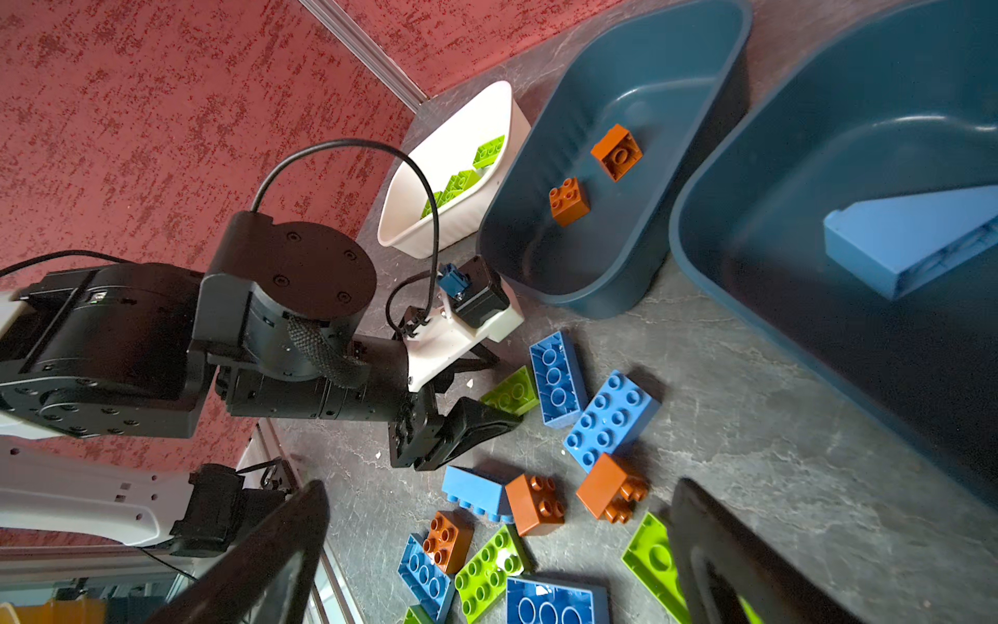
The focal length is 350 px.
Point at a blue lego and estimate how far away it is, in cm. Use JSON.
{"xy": [552, 354], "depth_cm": 29.0}
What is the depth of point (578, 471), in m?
0.257
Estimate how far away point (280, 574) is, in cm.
8.0
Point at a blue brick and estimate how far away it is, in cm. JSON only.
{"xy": [618, 414], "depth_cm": 23.2}
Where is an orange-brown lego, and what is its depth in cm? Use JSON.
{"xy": [618, 152], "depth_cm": 32.0}
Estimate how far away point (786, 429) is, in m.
0.190
